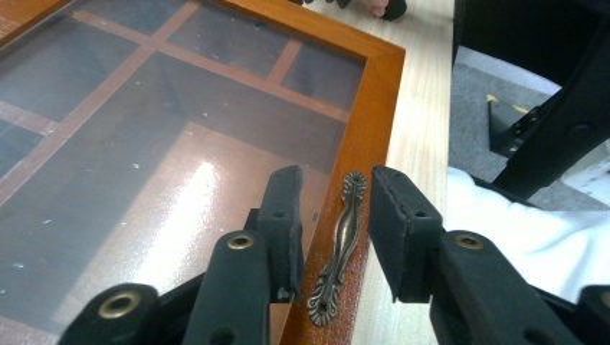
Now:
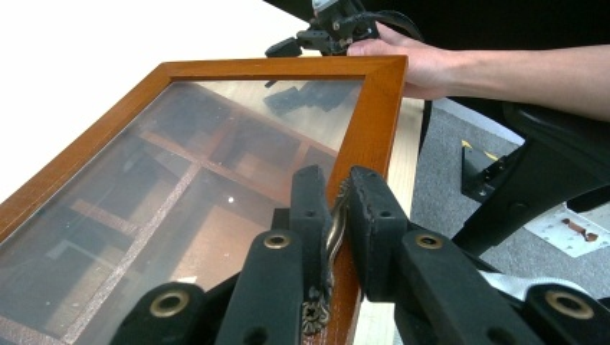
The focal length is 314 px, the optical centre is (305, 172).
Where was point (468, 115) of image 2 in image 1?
[493, 68]
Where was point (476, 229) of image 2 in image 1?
[524, 165]
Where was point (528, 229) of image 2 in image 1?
[568, 184]
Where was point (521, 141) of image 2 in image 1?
[554, 91]
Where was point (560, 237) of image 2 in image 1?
[605, 191]
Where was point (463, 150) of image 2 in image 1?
[490, 104]
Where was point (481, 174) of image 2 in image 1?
[511, 129]
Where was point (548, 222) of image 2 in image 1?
[591, 174]
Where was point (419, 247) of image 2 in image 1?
on the gripper
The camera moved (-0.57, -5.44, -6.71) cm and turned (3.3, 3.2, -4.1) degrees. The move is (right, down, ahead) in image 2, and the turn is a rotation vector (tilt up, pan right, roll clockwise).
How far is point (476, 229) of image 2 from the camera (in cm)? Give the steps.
Match in image 1: (524, 165)
Lens distortion: small
Corrected for the turn = (524, 165) rotated by (-3.3, -3.2, 4.1) degrees = (499, 198)
Shift in y = 198 - 229 = -31 px
Pixels from centre = 198 - 172 = 26 px
Depth = (focal length · move down - pixels from centre · move ahead) / shift = (314 · (-5.44) - 26 · (-6.71)) / (-31) = (-1708.16 - (-174.46)) / (-31) = -1533.7 / (-31) = 49.5 cm
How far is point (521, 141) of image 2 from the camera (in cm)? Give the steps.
Match in image 1: (554, 91)
Lens distortion: small
Corrected for the turn = (554, 91) rotated by (-3.3, -3.2, 4.1) degrees = (528, 129)
Shift in y = 129 - 141 = -12 px
Pixels from centre = 129 - 172 = -43 px
Depth = (focal length · move down - pixels from centre · move ahead) / shift = (314 · (-5.44) - (-43) · (-6.71)) / (-12) = (-1708.16 - 288.53) / (-12) = -1996.69 / (-12) = 166.4 cm
